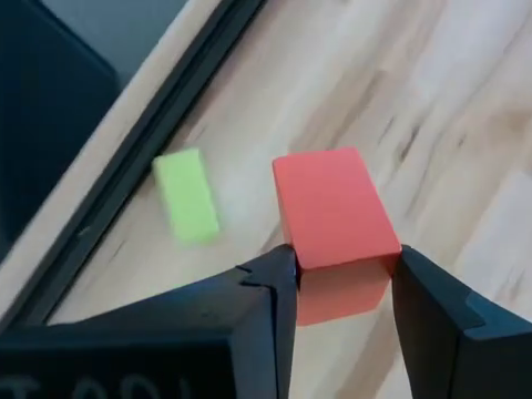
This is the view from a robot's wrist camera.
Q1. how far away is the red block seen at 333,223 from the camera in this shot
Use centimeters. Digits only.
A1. 10.7

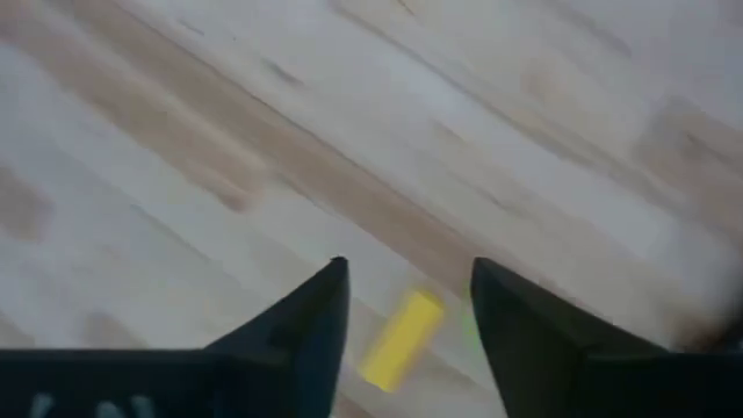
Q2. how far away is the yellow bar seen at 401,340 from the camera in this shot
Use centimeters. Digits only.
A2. 25.4

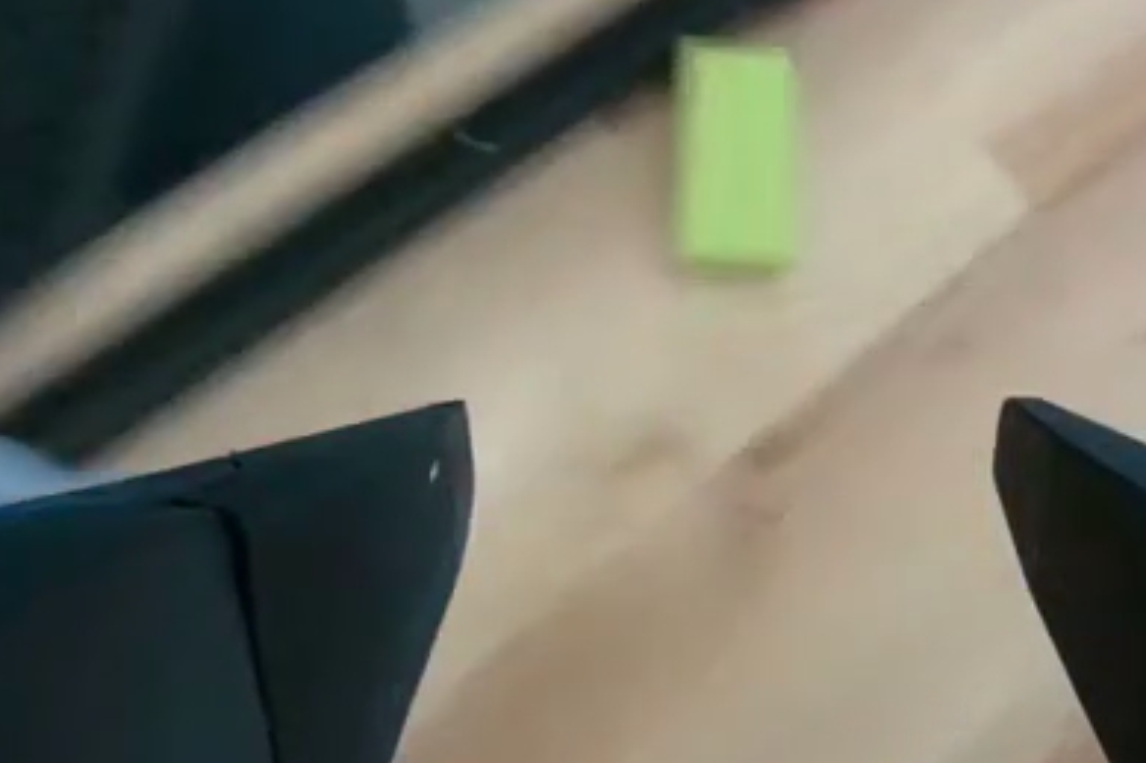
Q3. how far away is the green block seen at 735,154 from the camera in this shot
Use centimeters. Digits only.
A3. 26.3

